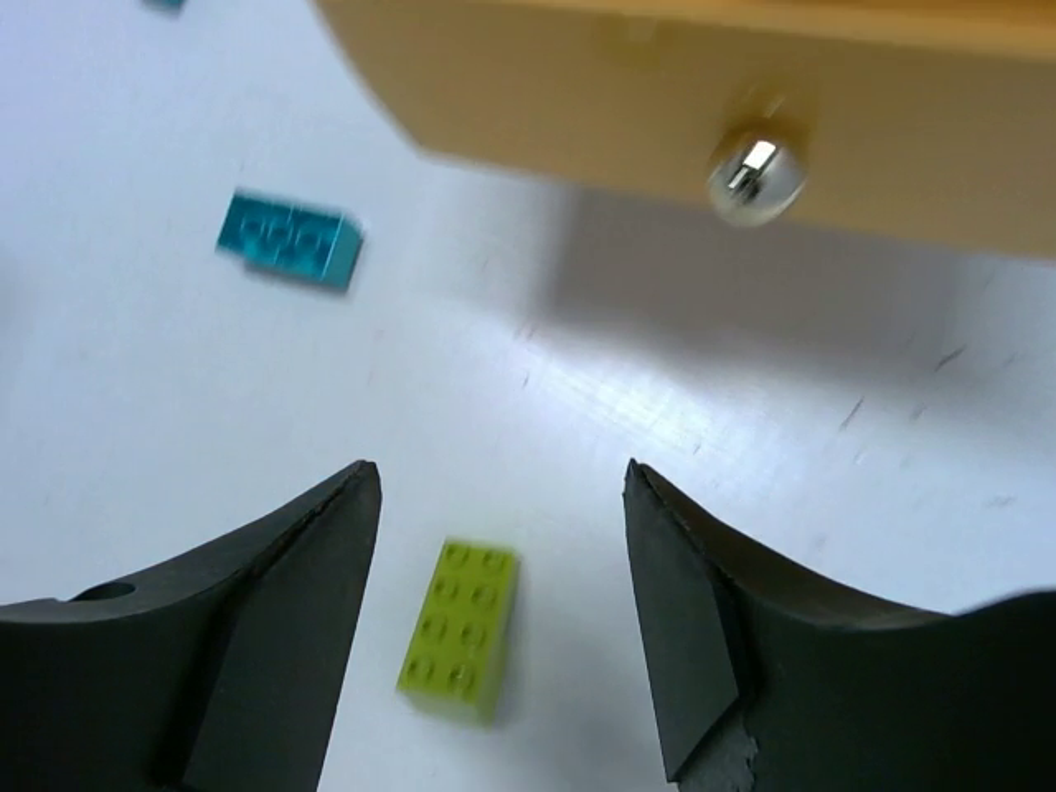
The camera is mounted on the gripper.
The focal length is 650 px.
Q: Can you confirm whether the lime lego at column 459, row 627 is narrower than 70 mm?
Options: No | Yes
A: Yes
Q: In the camera view, which way is the cyan long lego at column 292, row 240 from the lime lego at column 459, row 627: left or right?
Options: left | right
A: left
Q: To land on the cyan long lego at column 292, row 240, should the lime lego at column 459, row 627 move up or down on screen?
Options: up | down
A: up
